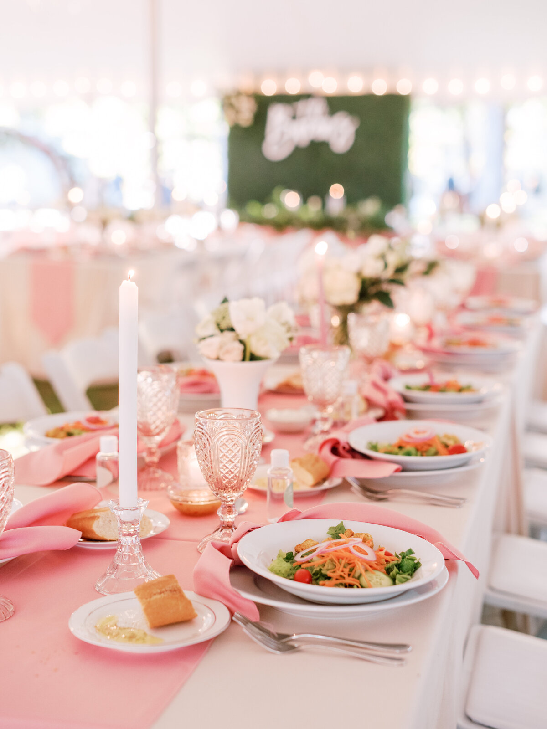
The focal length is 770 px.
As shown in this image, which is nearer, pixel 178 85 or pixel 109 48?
pixel 109 48

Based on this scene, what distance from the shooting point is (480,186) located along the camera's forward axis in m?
14.9

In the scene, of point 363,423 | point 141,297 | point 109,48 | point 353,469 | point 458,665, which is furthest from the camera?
point 109,48

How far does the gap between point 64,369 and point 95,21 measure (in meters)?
8.32

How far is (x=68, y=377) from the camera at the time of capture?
7.04ft

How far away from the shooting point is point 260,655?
74cm

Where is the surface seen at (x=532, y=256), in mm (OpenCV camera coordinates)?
(1864, -780, 5566)

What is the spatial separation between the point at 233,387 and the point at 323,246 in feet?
1.47

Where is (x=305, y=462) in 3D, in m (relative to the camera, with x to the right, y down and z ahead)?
(0.05, 0.16, 1.23)

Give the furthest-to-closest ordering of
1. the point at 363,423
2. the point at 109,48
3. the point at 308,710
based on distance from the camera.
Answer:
the point at 109,48 > the point at 363,423 > the point at 308,710

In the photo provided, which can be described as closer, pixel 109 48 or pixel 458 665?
pixel 458 665

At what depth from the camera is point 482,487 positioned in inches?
51.1

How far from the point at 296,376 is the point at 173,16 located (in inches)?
323

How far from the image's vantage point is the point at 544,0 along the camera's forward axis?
26.3 feet

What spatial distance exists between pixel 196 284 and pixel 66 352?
4.15 m

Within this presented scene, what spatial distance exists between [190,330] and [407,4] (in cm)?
675

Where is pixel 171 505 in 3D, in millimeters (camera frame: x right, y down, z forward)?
(-153, 211, 1158)

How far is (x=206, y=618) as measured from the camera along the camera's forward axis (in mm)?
777

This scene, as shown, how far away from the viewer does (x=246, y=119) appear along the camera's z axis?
12711 mm

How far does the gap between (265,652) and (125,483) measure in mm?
224

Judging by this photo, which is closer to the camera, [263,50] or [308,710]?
[308,710]

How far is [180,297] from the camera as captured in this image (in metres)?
6.12

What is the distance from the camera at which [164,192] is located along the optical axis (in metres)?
14.5
